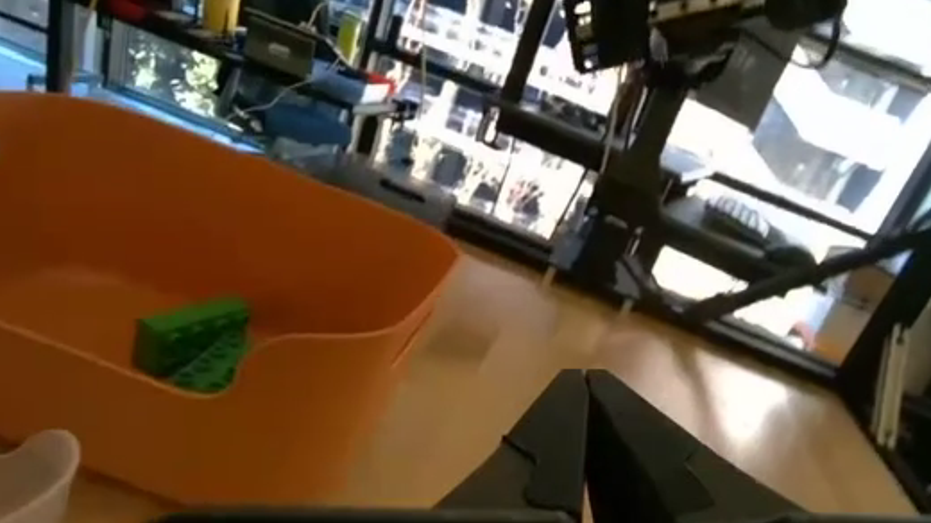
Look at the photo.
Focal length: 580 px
Please check if the green block @ x=178, y=334's width goes beyond 17 mm.
Answer:
yes
Distance of the green block @ x=178, y=334 from the lens?
Answer:
about 335 mm
